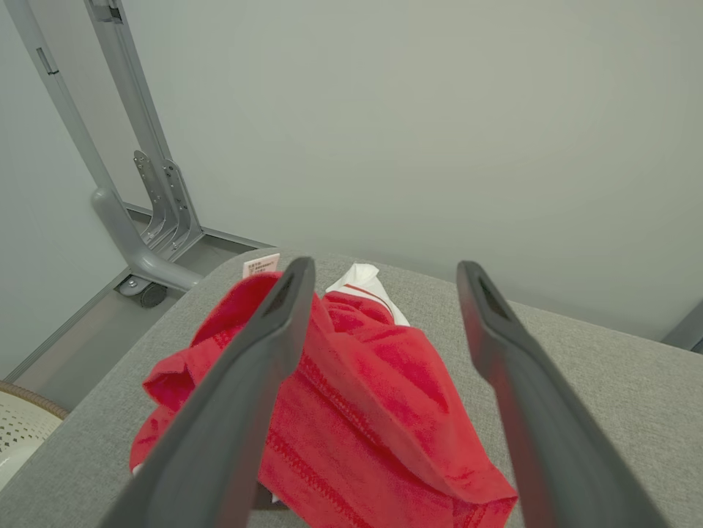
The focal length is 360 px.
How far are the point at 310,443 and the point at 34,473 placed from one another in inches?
8.91

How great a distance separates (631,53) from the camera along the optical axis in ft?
0.91

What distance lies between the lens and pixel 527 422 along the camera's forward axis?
0.07 m

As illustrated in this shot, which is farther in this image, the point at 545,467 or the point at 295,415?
the point at 295,415

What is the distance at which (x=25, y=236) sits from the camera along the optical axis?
0.50 m

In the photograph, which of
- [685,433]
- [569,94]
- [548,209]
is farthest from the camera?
[548,209]

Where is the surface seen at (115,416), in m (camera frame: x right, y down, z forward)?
(-0.168, 0.109, 0.262)

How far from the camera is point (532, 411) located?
67 mm

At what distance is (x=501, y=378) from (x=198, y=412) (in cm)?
6.2

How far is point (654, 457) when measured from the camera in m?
0.21

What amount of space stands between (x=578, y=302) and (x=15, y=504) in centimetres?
63.1

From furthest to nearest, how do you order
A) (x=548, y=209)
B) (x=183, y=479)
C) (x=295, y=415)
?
(x=548, y=209) > (x=295, y=415) > (x=183, y=479)

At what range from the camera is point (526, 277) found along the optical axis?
50.1 cm

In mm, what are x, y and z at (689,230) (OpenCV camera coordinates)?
(406, -40, 395)

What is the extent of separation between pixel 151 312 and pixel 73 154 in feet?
1.12

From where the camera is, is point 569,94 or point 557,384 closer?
point 557,384

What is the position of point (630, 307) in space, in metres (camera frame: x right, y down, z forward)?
(0.416, 0.066, 0.505)

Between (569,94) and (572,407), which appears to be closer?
(572,407)

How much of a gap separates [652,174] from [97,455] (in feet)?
1.79

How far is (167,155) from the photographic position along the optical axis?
0.67 metres

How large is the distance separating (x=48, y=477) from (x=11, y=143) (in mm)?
426

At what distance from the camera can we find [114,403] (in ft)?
0.89

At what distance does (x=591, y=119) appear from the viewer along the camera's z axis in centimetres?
32.5
